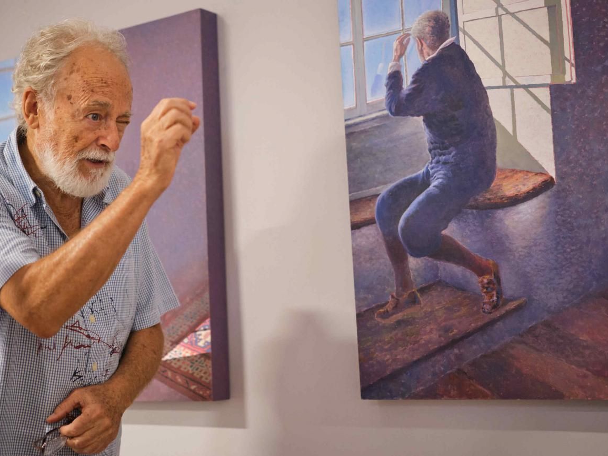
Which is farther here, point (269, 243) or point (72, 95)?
point (269, 243)

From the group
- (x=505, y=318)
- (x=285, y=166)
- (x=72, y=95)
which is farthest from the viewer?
(x=285, y=166)

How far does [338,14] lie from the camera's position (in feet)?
6.29

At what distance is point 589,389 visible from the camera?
1.53 meters

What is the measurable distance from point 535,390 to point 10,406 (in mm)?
1112

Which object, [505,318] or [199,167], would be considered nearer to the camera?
[505,318]

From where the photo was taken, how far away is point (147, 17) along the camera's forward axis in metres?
2.31

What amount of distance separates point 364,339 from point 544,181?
587 millimetres

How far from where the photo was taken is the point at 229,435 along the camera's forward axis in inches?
79.5

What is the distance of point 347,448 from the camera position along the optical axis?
1828mm

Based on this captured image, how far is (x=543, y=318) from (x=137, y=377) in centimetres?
92

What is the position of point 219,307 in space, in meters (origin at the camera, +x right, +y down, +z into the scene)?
(-0.25, 0.23, 2.03)

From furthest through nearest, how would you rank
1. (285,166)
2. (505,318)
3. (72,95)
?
(285,166), (505,318), (72,95)

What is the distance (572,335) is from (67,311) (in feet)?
3.56

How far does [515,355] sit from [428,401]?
0.84ft

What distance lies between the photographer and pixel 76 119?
134 cm

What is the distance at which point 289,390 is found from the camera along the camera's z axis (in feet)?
6.33

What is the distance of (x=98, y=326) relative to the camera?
1408mm

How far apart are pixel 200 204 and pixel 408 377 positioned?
0.79m

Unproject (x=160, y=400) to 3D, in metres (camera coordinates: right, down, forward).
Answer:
(-0.44, 0.53, 2.10)

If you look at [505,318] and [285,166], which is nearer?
[505,318]

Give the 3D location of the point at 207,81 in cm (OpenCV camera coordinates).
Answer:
(-29, -44, 209)

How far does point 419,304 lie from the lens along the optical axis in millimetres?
1732
